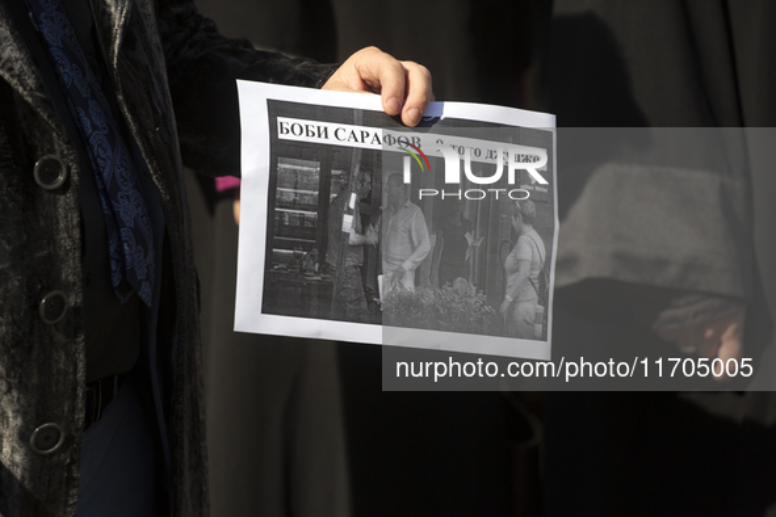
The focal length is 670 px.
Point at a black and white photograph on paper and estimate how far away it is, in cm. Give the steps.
Position in the image: (395, 223)
Edge pixels: (243, 192), (553, 255)
Span in pixels = sqrt((553 - 243)**2 + (255 - 192)**2) = 316 px
Real span ~ 29.0 cm
Distance from the camera = focal length * real span / span in pixels = 670 * 29.0 / 316 = 61.5 cm
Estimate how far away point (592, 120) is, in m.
0.77
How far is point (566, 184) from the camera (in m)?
0.76
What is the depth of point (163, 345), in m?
0.57
